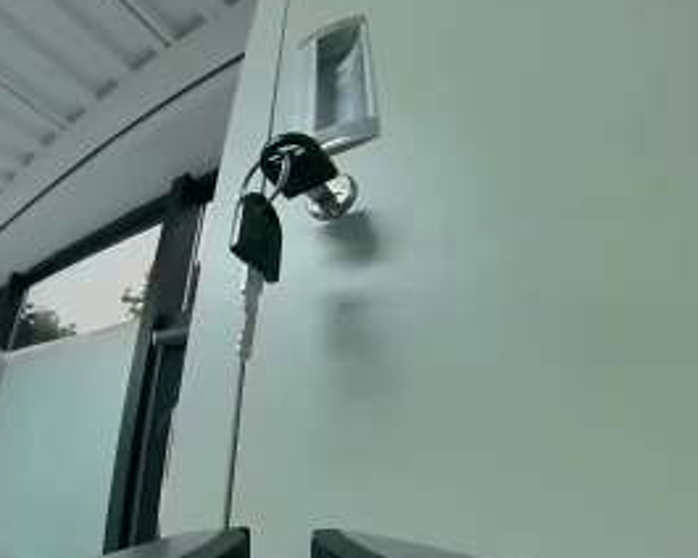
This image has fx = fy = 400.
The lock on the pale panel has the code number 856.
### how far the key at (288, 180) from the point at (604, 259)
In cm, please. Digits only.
10.5

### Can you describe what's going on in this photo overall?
The camera looks up at a pale cabinet-like panel with a recessed metallic handle and a lock below it. One black-headed key sits in the lock, and another hangs from it on a ring. A dark-framed window and a ribbed ceiling are visible on the left, and the tips of a gripper poke in at the bottom.

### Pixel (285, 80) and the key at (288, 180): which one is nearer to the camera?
key at (288, 180)

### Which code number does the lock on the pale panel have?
The lock's code number is 856.

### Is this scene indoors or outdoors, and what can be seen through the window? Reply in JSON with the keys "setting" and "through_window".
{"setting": "indoors", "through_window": "trees and pale sky"}

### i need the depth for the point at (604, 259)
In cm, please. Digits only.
11.9

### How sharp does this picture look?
Rather soft and slightly blurry

